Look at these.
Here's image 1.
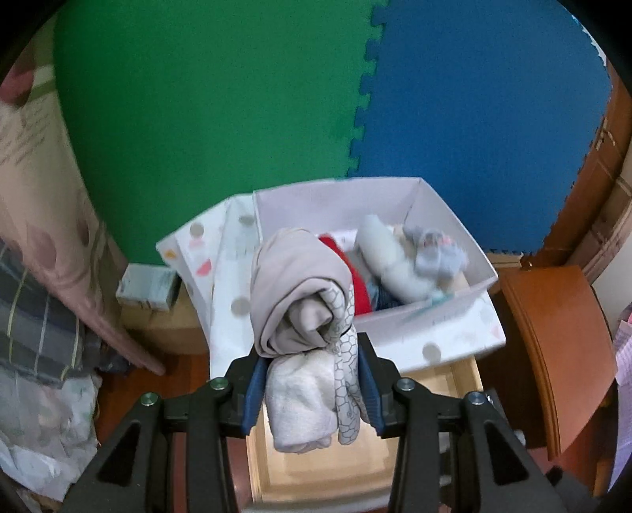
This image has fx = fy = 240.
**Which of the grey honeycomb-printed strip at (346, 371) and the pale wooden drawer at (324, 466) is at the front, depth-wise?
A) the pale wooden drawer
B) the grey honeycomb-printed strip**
B)

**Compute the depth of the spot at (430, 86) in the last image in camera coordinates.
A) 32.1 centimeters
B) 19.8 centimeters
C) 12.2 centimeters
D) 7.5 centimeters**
A)

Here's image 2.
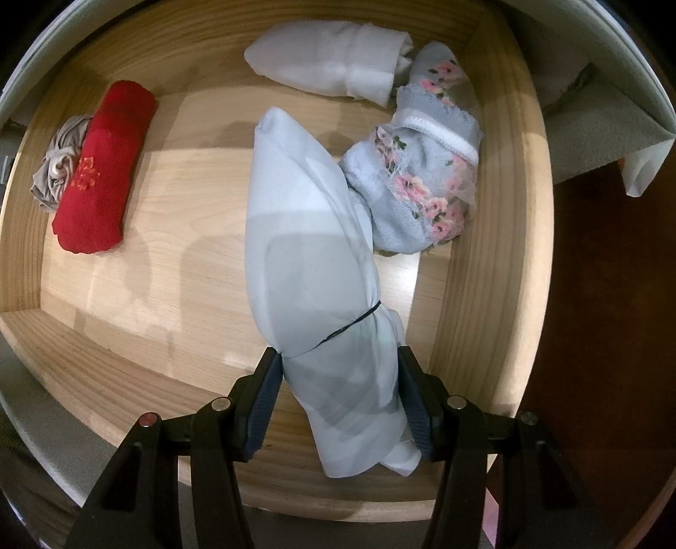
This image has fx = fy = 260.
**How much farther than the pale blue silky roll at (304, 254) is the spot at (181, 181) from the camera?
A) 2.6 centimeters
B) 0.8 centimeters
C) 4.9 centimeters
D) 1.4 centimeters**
C)

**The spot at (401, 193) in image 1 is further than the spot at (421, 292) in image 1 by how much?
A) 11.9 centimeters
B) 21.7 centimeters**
A)

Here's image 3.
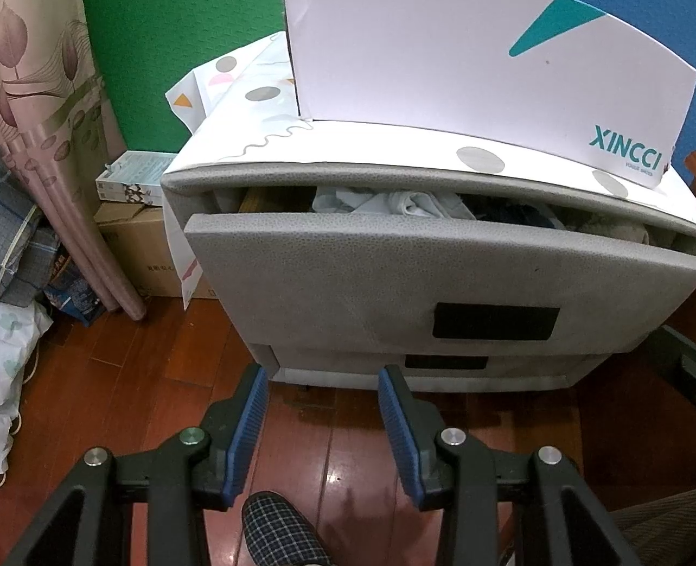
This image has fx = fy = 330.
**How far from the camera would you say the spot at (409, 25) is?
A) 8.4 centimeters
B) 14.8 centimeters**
B)

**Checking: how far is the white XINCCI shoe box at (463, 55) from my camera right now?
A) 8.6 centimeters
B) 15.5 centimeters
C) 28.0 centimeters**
B)

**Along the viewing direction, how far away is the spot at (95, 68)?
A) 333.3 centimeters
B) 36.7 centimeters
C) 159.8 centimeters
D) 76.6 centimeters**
B)

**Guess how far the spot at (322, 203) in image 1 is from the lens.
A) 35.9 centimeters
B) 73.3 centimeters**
A)

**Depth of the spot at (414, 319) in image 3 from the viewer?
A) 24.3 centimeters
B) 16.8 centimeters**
A)

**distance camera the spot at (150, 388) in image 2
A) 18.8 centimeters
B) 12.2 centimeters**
B)

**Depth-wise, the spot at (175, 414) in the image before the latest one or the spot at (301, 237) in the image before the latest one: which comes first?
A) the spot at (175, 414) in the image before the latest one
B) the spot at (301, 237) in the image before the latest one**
B)

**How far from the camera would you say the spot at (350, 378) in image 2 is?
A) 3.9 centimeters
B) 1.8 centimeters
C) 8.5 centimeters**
C)

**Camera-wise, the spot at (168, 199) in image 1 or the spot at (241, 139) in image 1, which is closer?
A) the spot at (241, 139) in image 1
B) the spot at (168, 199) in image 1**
A)

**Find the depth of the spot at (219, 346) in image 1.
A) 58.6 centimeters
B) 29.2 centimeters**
B)

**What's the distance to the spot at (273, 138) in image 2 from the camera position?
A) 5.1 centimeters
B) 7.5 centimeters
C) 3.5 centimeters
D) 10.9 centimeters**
B)

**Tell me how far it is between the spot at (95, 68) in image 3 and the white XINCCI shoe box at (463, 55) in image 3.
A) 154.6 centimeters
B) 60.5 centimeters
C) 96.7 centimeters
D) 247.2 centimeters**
B)

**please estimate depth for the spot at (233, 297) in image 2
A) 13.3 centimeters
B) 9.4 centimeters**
A)

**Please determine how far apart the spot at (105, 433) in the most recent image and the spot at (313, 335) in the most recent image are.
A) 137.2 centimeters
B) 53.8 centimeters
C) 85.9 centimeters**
B)

